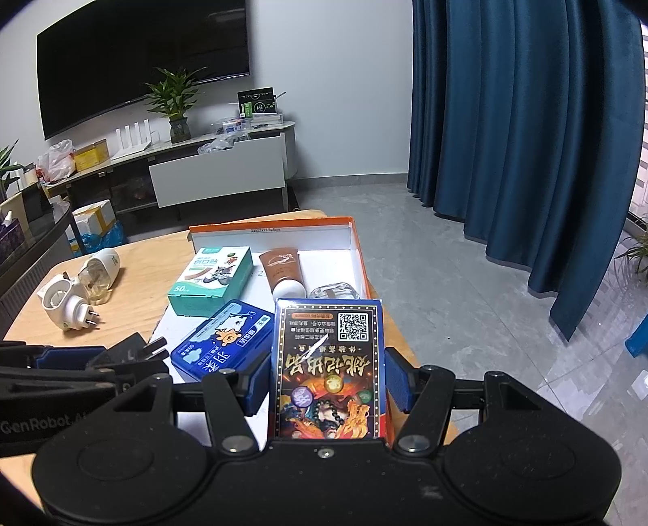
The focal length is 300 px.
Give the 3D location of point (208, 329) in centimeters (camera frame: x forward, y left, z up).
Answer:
(24.3, 9.9, -3.8)

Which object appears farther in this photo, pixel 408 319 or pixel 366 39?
pixel 366 39

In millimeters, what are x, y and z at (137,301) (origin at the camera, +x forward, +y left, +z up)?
(334, 240, -21)

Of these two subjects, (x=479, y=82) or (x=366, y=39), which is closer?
(x=479, y=82)

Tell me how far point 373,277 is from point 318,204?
0.70 m

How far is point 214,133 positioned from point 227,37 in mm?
551

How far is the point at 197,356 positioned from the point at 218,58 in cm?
158.0

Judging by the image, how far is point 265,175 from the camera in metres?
1.22

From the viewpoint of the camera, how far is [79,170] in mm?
1161

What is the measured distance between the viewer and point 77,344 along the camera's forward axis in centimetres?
26.8

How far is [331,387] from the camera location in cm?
12.5

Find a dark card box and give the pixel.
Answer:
[328,365]

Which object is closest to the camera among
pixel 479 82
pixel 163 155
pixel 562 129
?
pixel 562 129

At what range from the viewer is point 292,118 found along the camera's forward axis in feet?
4.83

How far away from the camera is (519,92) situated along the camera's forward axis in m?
0.68

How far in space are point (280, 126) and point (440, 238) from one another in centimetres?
86.2

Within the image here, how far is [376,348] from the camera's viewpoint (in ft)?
0.44

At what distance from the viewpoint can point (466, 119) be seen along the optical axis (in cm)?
105.8
